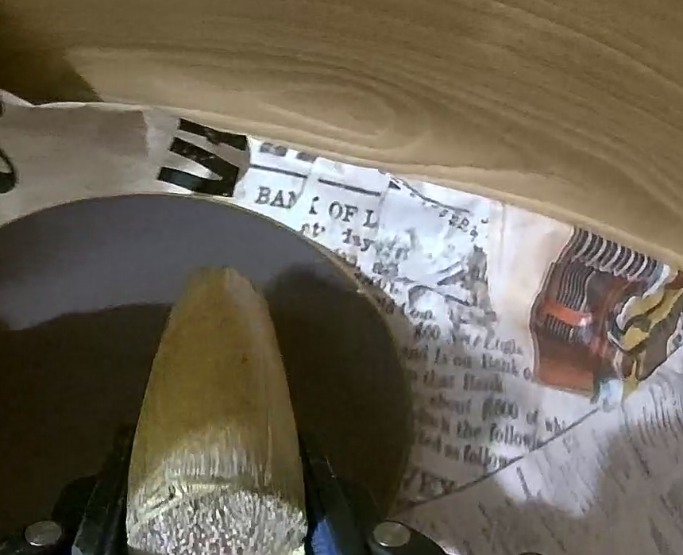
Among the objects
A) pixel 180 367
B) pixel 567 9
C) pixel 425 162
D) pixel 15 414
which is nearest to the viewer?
pixel 180 367

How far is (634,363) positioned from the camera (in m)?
0.22

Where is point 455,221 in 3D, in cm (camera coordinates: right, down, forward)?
(5.7, -2.8, 23.7)

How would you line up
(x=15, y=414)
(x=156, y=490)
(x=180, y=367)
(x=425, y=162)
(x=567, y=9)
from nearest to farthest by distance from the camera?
(x=156, y=490)
(x=180, y=367)
(x=15, y=414)
(x=567, y=9)
(x=425, y=162)

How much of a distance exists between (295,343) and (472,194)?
119 millimetres

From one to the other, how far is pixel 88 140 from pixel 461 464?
8.39 inches

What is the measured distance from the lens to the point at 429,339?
0.21 metres

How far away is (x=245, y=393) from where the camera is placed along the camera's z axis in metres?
0.10

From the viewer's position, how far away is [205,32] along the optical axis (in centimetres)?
20.8

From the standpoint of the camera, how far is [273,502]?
79mm

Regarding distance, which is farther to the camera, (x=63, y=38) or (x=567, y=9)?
(x=63, y=38)

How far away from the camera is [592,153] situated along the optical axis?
20.5cm

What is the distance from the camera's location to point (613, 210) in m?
0.22

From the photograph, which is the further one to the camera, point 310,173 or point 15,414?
point 310,173

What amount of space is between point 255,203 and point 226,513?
18.8 centimetres

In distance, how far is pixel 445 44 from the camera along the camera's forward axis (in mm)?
192

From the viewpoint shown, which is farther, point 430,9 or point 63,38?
point 63,38

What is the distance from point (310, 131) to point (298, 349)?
11.5cm

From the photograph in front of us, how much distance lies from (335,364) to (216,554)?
10.0cm

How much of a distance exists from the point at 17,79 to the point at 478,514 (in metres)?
0.33

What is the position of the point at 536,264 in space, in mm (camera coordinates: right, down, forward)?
(99, -8, 234)

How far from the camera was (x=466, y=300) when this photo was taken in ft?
0.76

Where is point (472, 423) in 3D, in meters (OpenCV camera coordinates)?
(0.054, 0.055, 0.183)
